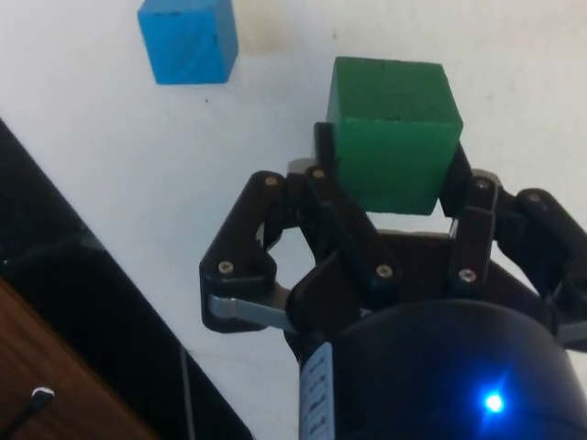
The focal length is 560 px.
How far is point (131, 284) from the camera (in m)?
0.610
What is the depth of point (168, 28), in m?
0.349
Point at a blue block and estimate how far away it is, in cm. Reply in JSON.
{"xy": [188, 34], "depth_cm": 35.0}
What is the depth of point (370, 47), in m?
0.396
